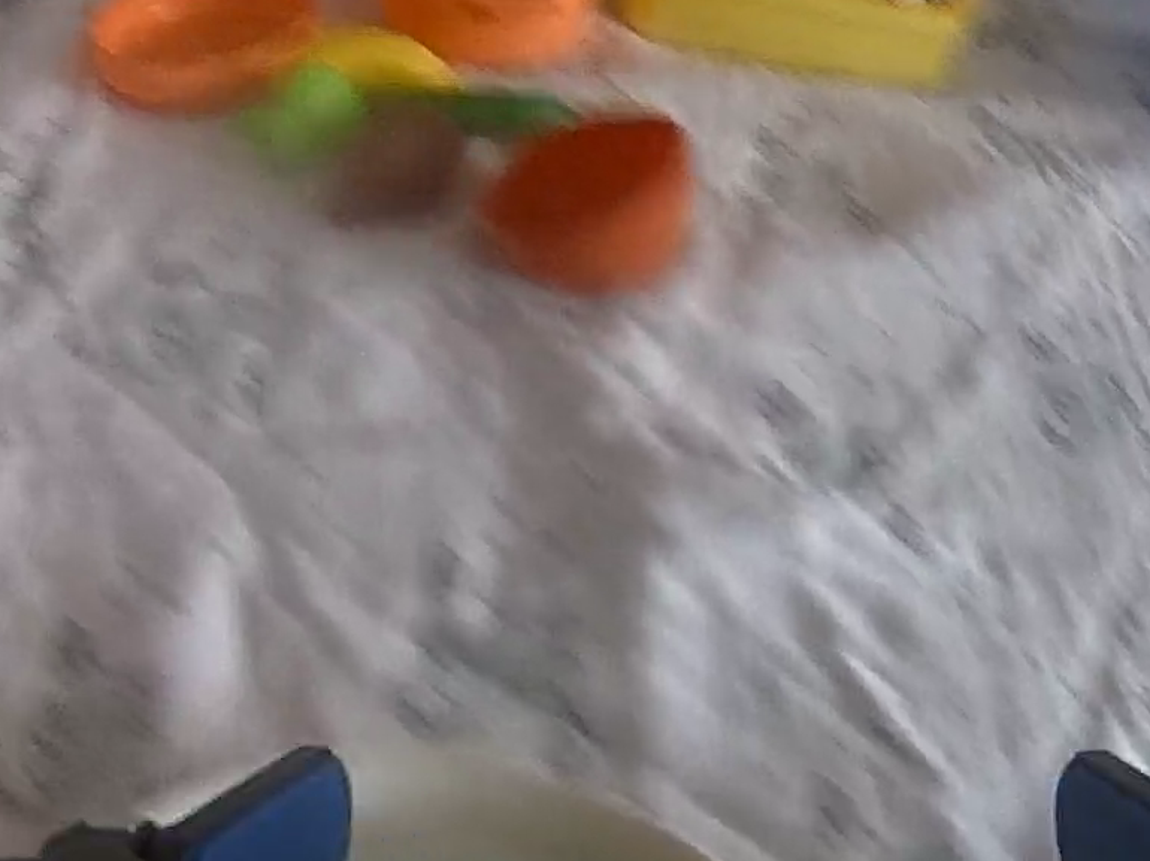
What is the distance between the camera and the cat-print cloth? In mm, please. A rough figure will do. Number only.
332
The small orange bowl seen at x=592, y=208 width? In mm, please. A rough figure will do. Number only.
62
